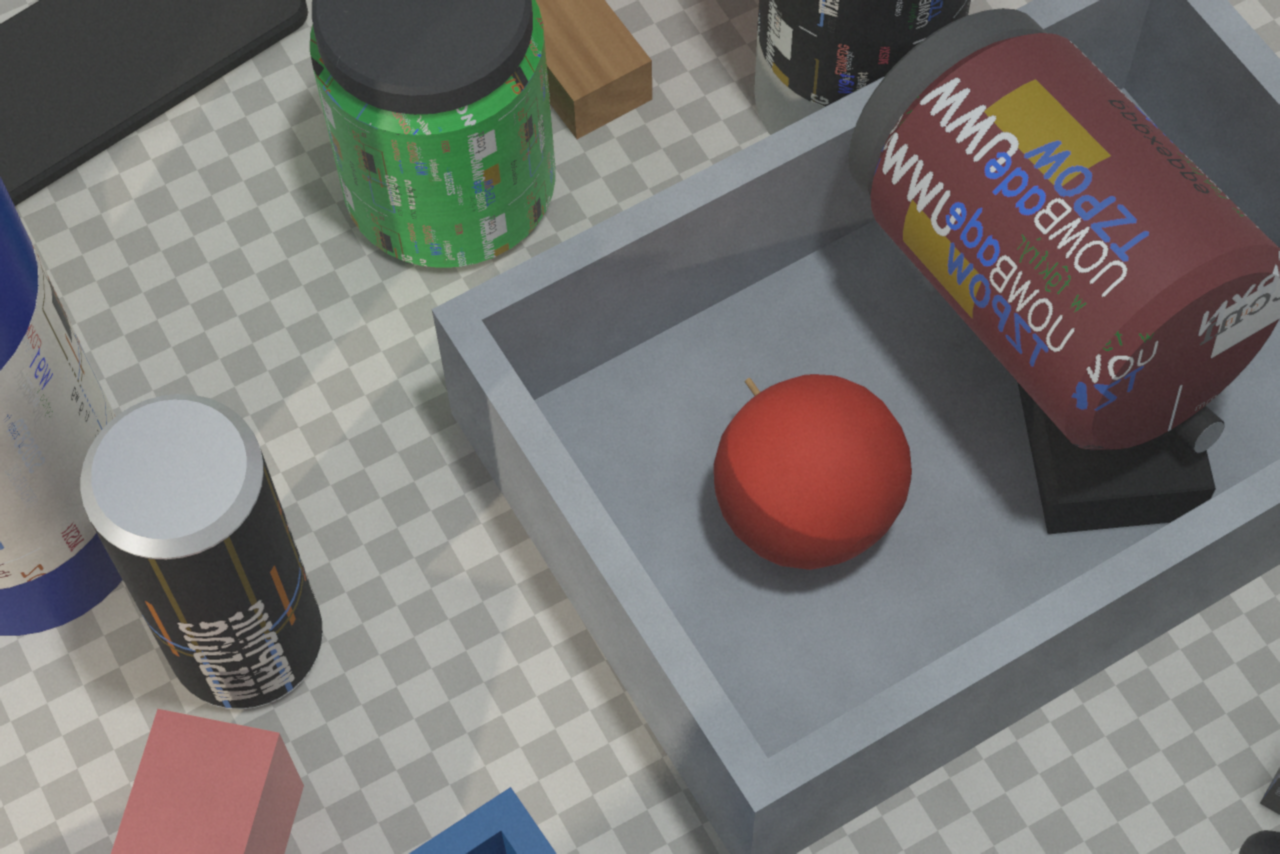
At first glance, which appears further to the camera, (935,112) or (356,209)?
(356,209)

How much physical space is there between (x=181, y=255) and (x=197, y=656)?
0.623 feet

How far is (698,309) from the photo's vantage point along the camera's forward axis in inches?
32.51

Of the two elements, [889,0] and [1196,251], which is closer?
[1196,251]

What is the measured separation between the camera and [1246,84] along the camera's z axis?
0.792 metres

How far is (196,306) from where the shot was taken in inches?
32.92

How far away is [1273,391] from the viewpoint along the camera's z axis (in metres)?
0.810

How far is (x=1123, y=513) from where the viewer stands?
2.545ft

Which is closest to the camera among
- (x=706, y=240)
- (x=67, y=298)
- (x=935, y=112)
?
(x=935, y=112)

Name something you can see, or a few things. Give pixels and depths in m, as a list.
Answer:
- can (204, 548): 0.649 m

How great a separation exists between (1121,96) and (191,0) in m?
0.371

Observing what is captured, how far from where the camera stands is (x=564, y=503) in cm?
71.5

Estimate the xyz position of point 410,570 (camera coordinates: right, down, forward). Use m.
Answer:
(-0.080, 0.050, 0.787)

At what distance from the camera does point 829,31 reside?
784mm

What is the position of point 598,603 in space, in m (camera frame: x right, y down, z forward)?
(-0.013, 0.057, 0.734)

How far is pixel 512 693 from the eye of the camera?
0.766 m

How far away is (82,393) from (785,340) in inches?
10.03

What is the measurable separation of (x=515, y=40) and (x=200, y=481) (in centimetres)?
19.4
